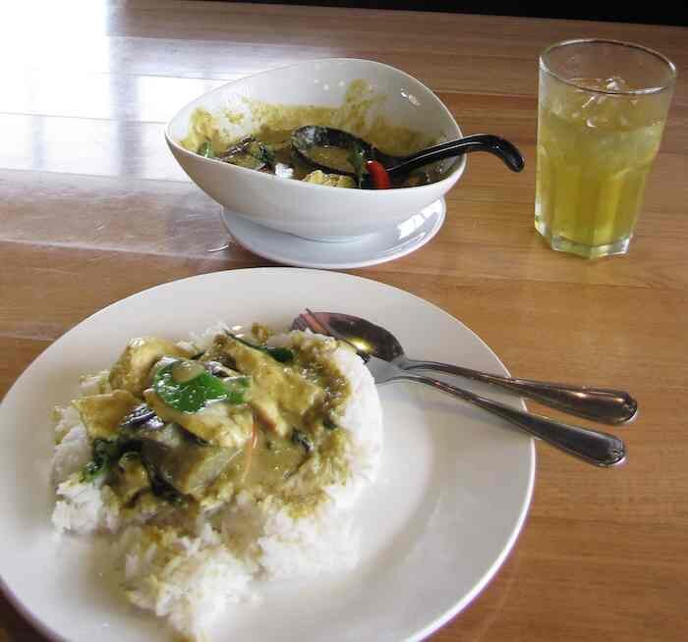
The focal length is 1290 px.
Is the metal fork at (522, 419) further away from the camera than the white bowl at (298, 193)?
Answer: no
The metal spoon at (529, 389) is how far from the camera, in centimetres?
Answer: About 67.0 centimetres from the camera.
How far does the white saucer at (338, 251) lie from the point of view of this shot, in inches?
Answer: That's 31.4 inches.
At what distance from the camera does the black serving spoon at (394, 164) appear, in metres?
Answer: I'd estimate 0.851 metres.
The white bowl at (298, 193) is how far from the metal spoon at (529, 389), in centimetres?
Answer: Just about 18.2 centimetres.
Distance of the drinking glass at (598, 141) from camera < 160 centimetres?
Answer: yes
